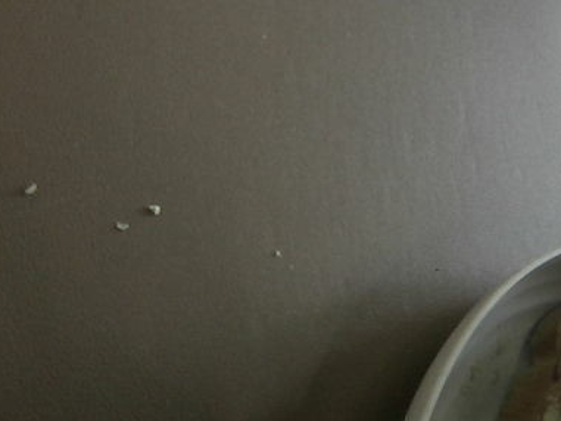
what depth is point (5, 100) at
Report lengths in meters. Maybe 0.157 m.
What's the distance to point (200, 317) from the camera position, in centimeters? 17.1 cm from the camera.
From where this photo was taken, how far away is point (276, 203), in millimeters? That's 186 mm.
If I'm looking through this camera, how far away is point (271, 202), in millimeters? It's roughly 186 mm from the lens.
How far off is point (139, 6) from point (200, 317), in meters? My estimate is 0.080 m.
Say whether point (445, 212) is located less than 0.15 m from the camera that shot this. no
